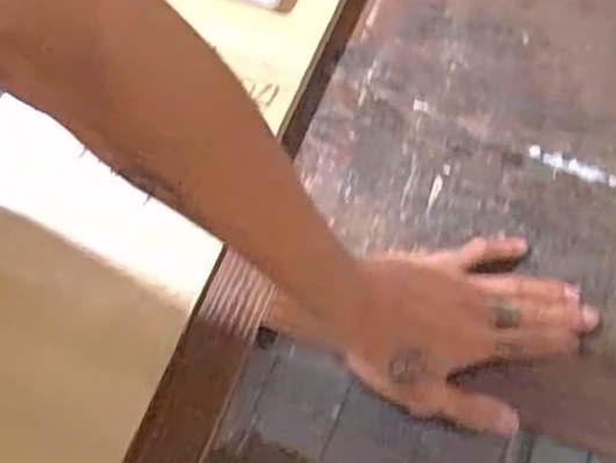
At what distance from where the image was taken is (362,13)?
59.5cm

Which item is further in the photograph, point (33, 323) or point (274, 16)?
point (274, 16)

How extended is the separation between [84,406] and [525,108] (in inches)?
15.31

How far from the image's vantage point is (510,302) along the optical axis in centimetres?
46.8

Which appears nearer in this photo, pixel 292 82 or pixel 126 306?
pixel 126 306

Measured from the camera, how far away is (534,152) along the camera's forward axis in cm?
53.9

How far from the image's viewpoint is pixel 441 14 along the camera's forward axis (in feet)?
1.923

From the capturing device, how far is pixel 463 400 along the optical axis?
1.484 ft

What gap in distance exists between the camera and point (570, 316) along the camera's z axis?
1.574ft

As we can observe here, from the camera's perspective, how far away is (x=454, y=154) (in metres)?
0.543

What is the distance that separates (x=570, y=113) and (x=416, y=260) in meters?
0.188

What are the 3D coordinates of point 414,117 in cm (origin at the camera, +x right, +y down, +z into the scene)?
(8.7, -9.3, 55.7)

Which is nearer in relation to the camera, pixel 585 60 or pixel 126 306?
pixel 126 306

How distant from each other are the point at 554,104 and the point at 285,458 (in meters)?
0.337

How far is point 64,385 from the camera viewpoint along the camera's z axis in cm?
47.8

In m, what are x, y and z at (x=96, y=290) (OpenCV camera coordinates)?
(-0.142, 0.038, 0.493)

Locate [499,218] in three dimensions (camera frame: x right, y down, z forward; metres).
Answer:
(0.145, -0.011, 0.522)

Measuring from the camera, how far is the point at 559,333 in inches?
18.56

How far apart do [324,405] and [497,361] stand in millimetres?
119

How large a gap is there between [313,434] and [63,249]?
21.1cm
